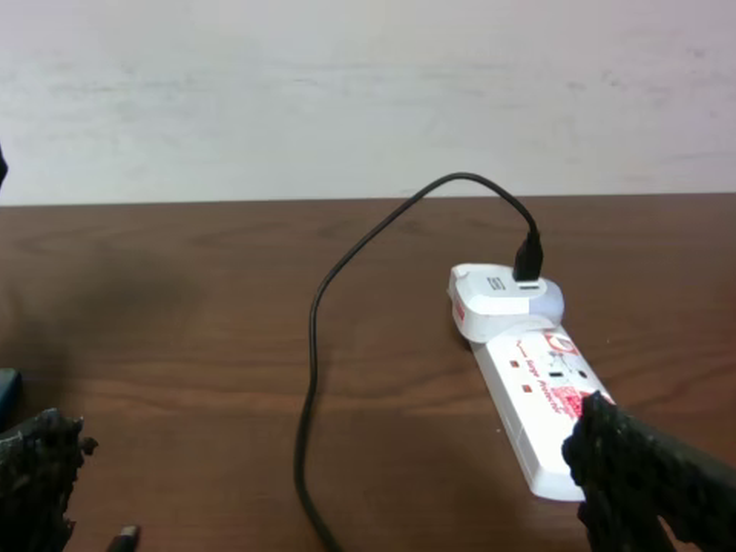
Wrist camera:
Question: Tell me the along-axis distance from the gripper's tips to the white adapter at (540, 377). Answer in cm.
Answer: 17.5

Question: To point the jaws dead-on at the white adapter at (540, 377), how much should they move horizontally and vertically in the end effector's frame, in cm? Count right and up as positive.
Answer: [13.6, -11.0]

